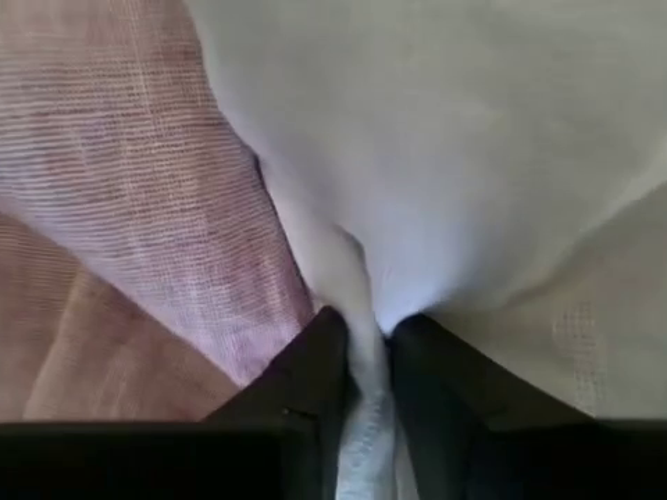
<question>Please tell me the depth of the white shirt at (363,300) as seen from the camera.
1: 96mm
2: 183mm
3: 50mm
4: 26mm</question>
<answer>1: 96mm</answer>
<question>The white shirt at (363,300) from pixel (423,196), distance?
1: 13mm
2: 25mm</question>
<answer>2: 25mm</answer>
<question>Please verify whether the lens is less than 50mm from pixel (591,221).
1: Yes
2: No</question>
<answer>2: No</answer>
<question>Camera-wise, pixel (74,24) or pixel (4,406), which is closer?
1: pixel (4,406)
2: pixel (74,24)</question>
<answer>2: pixel (74,24)</answer>
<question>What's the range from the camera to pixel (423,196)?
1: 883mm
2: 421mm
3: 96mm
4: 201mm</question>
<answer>3: 96mm</answer>
